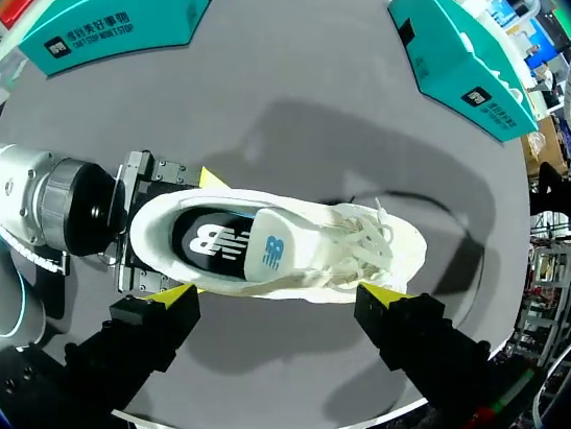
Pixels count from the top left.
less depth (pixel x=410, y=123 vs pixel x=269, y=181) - pixel x=269, y=181
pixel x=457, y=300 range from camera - 11.5 in
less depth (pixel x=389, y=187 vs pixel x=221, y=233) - pixel x=221, y=233
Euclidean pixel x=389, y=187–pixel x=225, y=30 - 13.6 in
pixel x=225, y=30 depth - 9.9 in
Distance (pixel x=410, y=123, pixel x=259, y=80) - 9.4 in
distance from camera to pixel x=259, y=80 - 10.0 in
